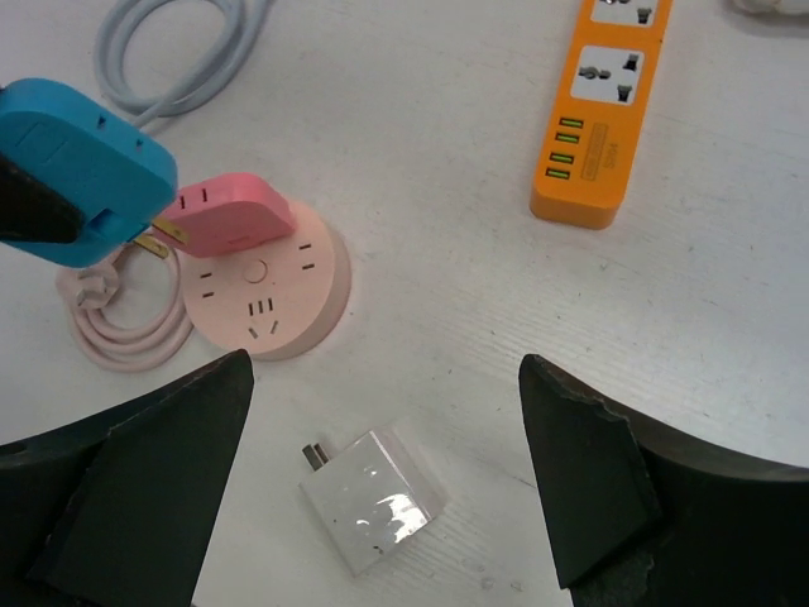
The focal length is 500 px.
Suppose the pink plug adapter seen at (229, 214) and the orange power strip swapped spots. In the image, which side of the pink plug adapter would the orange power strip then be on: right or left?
left
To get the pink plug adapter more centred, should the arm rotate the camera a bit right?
no
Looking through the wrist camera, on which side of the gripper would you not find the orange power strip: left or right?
left
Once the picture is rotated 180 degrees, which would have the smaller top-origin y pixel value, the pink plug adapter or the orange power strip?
the pink plug adapter
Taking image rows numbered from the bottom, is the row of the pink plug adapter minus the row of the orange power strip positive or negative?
negative
